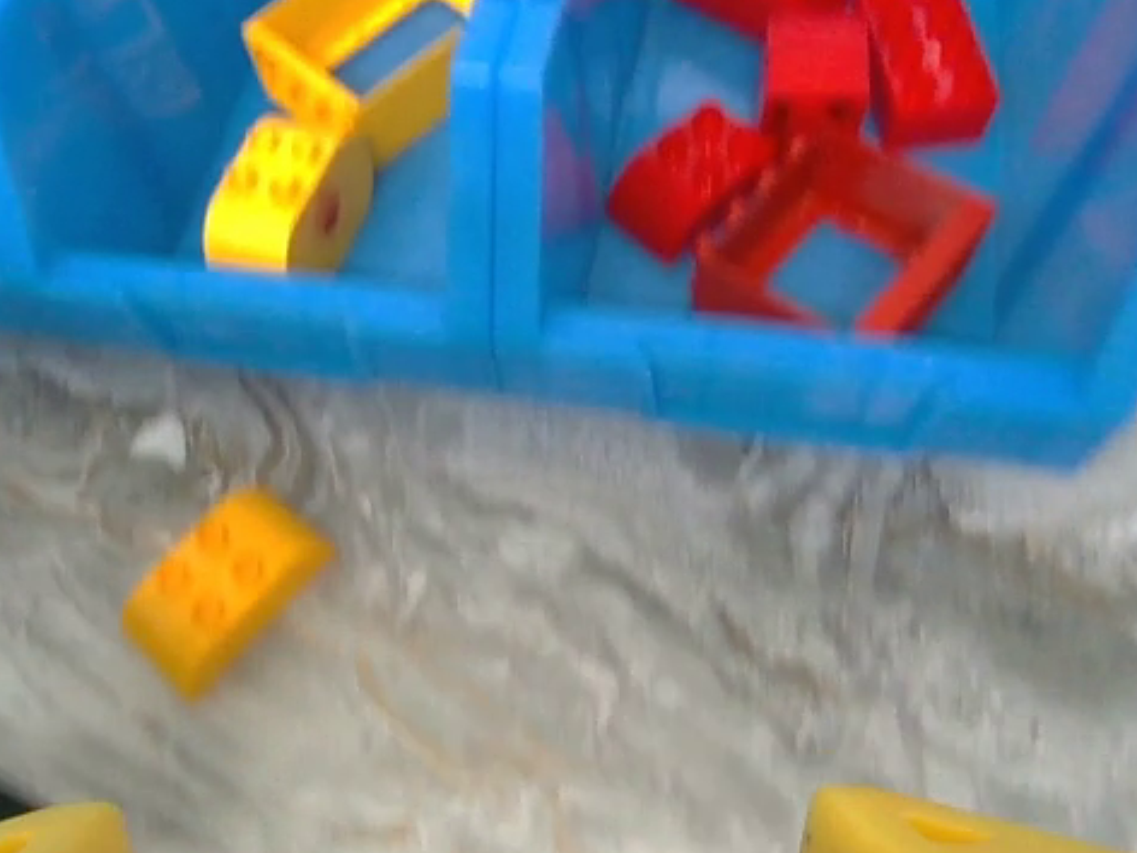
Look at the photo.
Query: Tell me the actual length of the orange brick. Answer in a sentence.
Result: That's around 2.3 in.
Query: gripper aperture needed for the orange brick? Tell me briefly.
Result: 1.4 in, roughly.
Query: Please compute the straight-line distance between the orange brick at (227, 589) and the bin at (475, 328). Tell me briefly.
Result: Estimated: 4.0 in.
